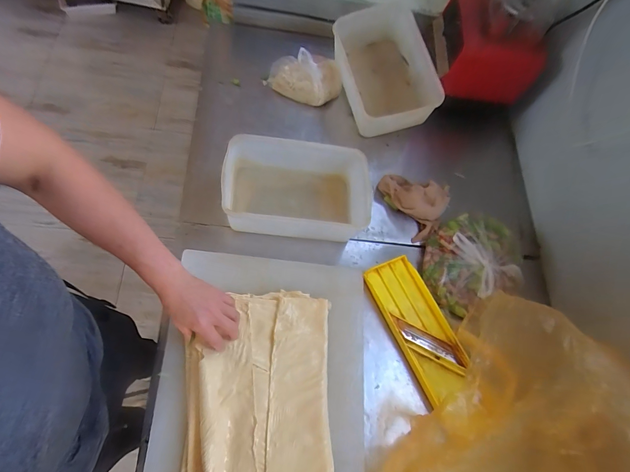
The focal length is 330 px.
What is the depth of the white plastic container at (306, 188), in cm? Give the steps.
Opposite edges: (221, 179), (373, 196)
Real size ~ 30.3 cm
Size in pixels = sqrt((373 - 221)**2 + (196 - 179)**2) = 153 px
Distance = focal length * real size / size in pixels = 330 * 30.3 / 153 = 65.4 cm
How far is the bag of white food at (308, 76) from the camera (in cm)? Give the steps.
Opposite edges: (272, 64), (340, 92)
Real size ~ 17.6 cm
Size in pixels = sqrt((340 - 272)**2 + (92 - 64)**2) = 74 px
Distance = focal length * real size / size in pixels = 330 * 17.6 / 74 = 78.5 cm
